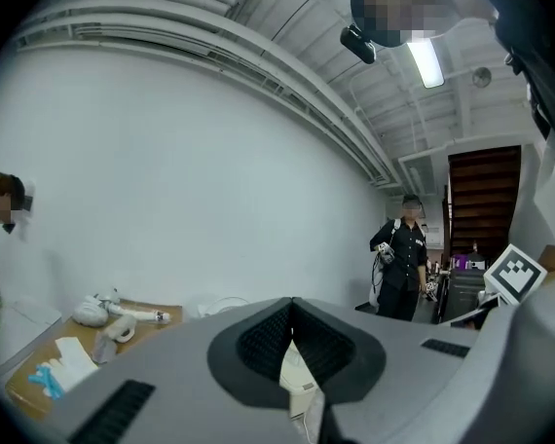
Question: Report the depth value at the point at (263, 240). (Unit: inches)
Answer: 46.8

Question: How far into the scene is the point at (287, 188), counting from the camera? (Unit: inches)
Answer: 53.5

Question: Need depth of the point at (216, 192) from the camera. (Unit: inches)
Answer: 39.9

Question: does the point at (211, 130) exceed 100 inches in distance from the camera
Write 1 for yes and 0 for no.
Answer: 0

Question: Give me the depth of the point at (341, 327). (Unit: inches)
Answer: 2.5

